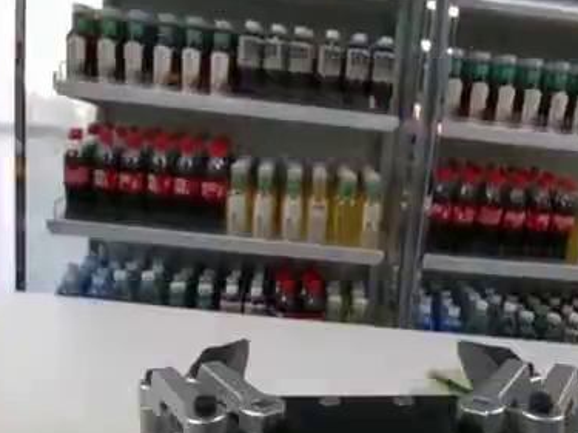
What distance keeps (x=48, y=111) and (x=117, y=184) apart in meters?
0.657

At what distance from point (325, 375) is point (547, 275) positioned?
1074mm

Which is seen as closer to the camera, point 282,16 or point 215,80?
point 215,80

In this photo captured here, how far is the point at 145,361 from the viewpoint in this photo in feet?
1.750

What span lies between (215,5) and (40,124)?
755 millimetres

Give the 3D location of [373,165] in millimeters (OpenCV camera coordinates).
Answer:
(274, -163, 1620)

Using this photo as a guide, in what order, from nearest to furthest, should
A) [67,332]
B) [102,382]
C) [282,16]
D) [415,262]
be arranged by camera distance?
[102,382] < [67,332] < [415,262] < [282,16]

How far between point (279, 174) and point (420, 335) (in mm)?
810

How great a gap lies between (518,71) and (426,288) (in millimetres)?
689

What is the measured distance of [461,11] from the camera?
1.349 m

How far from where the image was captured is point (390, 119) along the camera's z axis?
1.315m

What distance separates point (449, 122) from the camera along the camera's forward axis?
132.6 cm

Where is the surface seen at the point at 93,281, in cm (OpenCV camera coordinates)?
(-52.1, 17.4, 139.9)

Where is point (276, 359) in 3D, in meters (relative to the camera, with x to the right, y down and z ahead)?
(-0.012, 0.157, 0.558)

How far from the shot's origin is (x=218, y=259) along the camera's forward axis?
5.232ft

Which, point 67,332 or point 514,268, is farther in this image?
point 514,268

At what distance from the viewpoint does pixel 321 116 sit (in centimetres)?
131.7

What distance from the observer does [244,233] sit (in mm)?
1377

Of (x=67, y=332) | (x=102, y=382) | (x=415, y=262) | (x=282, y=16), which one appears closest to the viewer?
(x=102, y=382)

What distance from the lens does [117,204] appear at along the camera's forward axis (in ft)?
4.544

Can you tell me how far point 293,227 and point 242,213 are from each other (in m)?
0.140

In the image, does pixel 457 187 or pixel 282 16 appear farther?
pixel 282 16

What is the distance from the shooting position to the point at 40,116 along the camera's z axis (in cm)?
182.4
